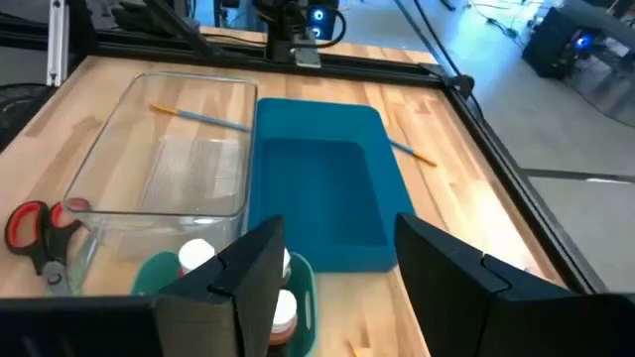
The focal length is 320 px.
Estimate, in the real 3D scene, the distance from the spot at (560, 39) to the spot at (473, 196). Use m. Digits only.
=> 3.137
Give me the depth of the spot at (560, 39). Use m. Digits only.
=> 2.733
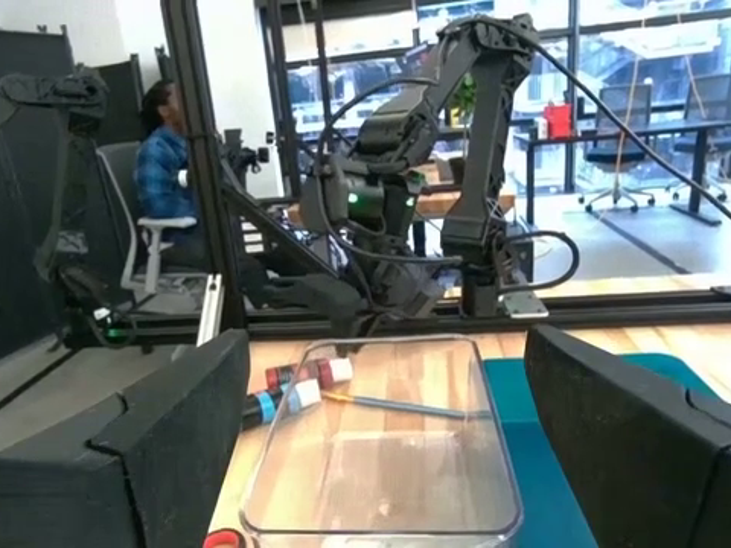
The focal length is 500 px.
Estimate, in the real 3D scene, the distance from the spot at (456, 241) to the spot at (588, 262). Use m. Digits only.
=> 2.871
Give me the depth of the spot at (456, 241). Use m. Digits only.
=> 0.643
